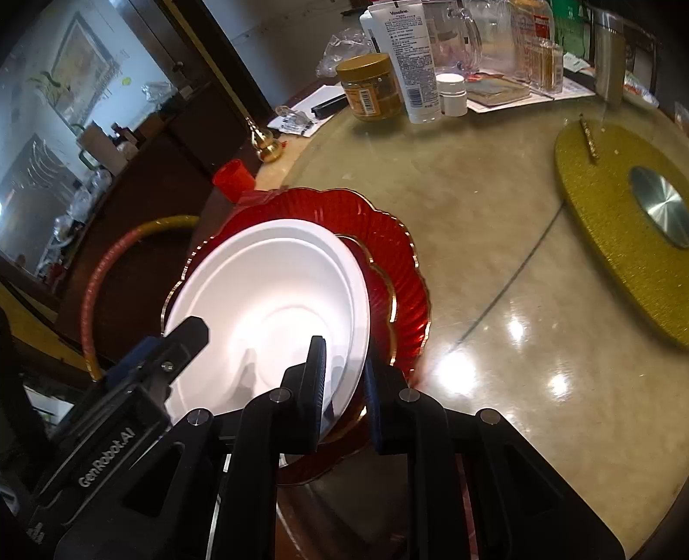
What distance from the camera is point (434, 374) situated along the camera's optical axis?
0.174 metres

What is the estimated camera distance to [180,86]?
0.879m

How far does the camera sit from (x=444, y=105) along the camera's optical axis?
25.5 centimetres

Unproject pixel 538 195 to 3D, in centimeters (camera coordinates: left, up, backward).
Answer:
(-19.6, 8.5, -20.7)

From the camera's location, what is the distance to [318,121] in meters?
0.395

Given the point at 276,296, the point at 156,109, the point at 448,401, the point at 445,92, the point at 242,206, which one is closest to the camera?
the point at 448,401

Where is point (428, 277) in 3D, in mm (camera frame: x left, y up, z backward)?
(-68, 2, -211)

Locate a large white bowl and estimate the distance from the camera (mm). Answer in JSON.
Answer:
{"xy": [267, 280], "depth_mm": 185}

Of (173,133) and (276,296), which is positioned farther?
(173,133)

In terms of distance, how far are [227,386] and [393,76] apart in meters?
0.356

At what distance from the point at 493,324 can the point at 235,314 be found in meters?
0.193

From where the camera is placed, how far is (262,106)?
4.310 feet

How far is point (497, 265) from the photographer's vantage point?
0.194 meters

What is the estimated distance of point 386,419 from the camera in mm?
72

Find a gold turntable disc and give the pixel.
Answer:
[625, 223]

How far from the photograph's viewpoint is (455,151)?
0.874 feet

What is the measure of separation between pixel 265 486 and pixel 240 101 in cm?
168.2

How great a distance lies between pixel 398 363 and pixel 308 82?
175.7cm

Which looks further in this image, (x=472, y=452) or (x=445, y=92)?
(x=445, y=92)
